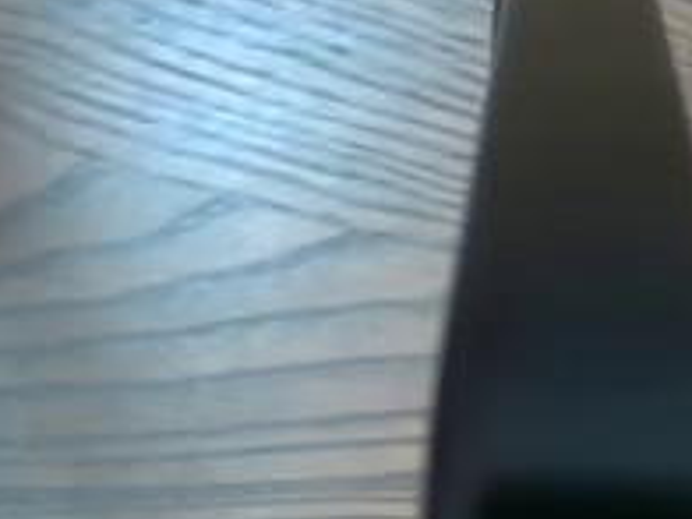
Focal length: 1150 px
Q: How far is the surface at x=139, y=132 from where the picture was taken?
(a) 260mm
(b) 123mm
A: a
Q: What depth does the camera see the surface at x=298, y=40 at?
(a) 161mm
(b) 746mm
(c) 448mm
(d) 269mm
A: d
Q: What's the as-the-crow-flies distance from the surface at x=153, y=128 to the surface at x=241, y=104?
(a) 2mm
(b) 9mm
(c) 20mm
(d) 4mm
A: c
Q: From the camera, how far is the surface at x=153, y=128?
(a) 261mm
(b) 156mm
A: a
